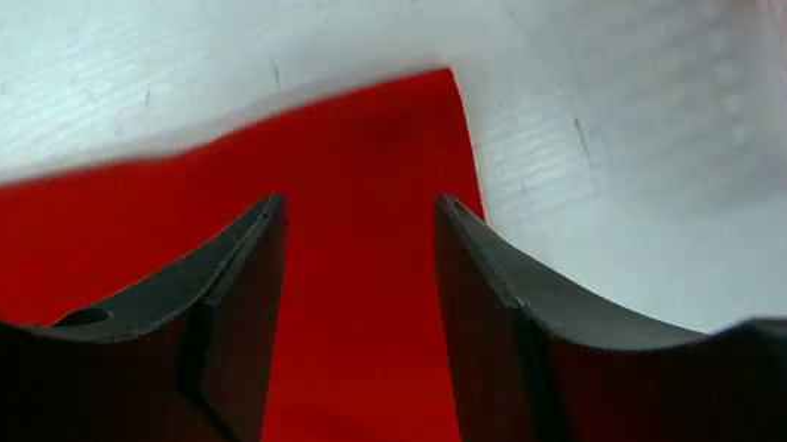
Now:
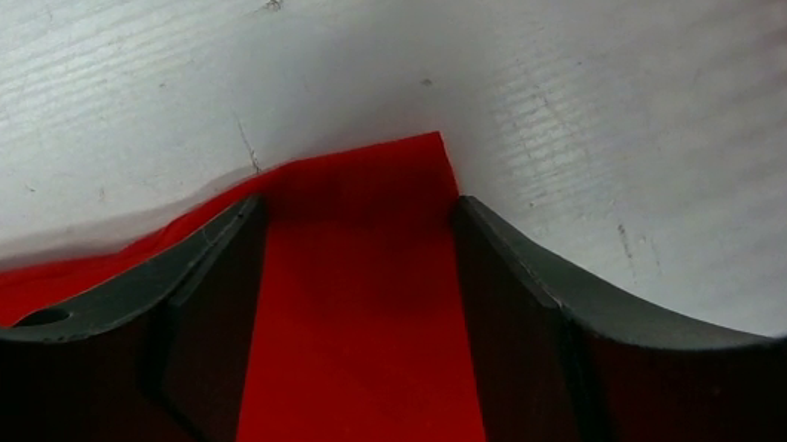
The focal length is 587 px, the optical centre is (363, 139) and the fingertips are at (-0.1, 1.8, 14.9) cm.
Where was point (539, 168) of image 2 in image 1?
[508, 70]
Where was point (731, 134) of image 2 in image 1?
[661, 39]
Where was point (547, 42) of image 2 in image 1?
out of view
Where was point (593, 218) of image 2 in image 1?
[553, 114]
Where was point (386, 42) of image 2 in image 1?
out of view
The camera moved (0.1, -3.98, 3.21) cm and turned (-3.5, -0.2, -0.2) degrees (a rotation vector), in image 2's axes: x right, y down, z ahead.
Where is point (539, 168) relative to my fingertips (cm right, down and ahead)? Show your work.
Match in image 1: (508, 70)
Lens distortion: small
With the camera's turn undone = (508, 70) rotated by (3.5, 0.2, 0.2) degrees = (512, 34)
Shift in y = 34 - 168 = -134 px
Pixels from centre = 34 - 139 = -105 px
Depth = (focal length * move down - pixels from centre * move ahead) / shift = (587 * (-3.98) - (-105) * 3.21) / (-134) = (-2336.26 - (-337.05)) / (-134) = -1999.21 / (-134) = 14.9 cm
Right of the camera = (x - centre x) * depth / focal length = (539 - 363) * 14.9 / 587 = 4.5 cm
Down from the camera = (y - centre y) * depth / focal length = (168 - 139) * 14.9 / 587 = 0.7 cm
Offset = (right, down, depth) - fingertips = (4.5, 0.7, 14.9) - (-0.1, 1.8, 14.9) = (4.6, -1.1, 0.0) cm
Between the fingers? maybe
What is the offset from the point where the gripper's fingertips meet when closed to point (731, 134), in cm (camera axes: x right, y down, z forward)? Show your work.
Match in image 1: (661, 39)
Lens distortion: small
With the camera's turn undone = (661, 39) rotated by (3.5, 0.2, 0.2) degrees = (668, 3)
Shift in y = 3 - 134 = -131 px
Pixels from centre = 3 - 139 = -136 px
Depth = (focal length * move down - pixels from centre * move ahead) / shift = (587 * (-3.98) - (-136) * 3.21) / (-131) = (-2336.26 - (-436.56)) / (-131) = -1899.7 / (-131) = 14.5 cm
Right of the camera = (x - centre x) * depth / focal length = (731 - 363) * 14.5 / 587 = 9.1 cm
Down from the camera = (y - centre y) * depth / focal length = (134 - 139) * 14.5 / 587 = -0.1 cm
Offset = (right, down, depth) - fingertips = (9.1, -0.1, 14.5) - (-0.1, 1.8, 14.9) = (9.2, -1.9, -0.4) cm
Between the fingers? no
